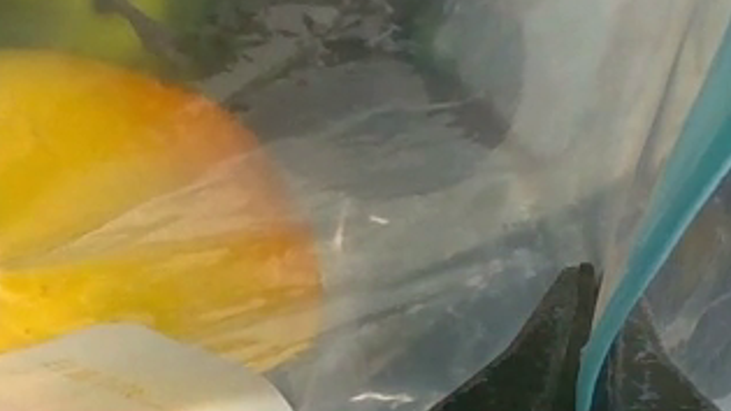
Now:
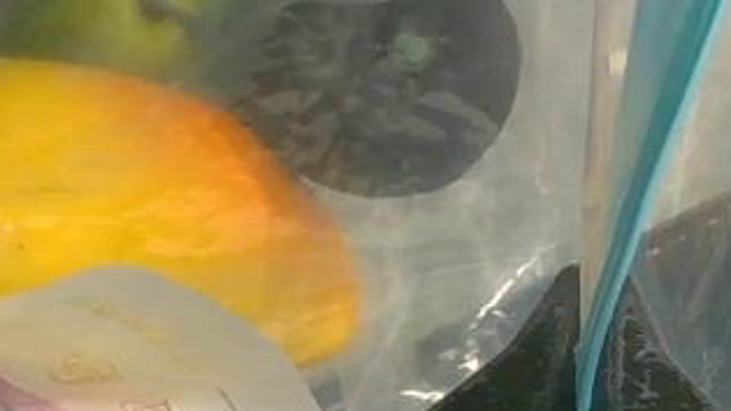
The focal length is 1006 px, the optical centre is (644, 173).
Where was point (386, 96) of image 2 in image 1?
[403, 10]
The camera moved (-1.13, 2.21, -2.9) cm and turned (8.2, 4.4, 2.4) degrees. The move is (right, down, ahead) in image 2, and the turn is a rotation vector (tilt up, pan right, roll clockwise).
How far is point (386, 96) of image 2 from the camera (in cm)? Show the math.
Match in image 1: (403, 10)
Lens distortion: small
With the camera's turn undone = (403, 10) rotated by (-8.2, -4.4, -2.4) degrees = (319, 165)
Disparity in y = 165 - 96 = 69 px
Pixels from centre = 165 - 173 = -8 px
Depth = (focal length · move down - pixels from centre · move ahead) / disparity = (1006 · 2.21 - (-8) · (-2.9)) / 69 = (2223.26 - 23.2) / 69 = 2200.06 / 69 = 31.9 cm
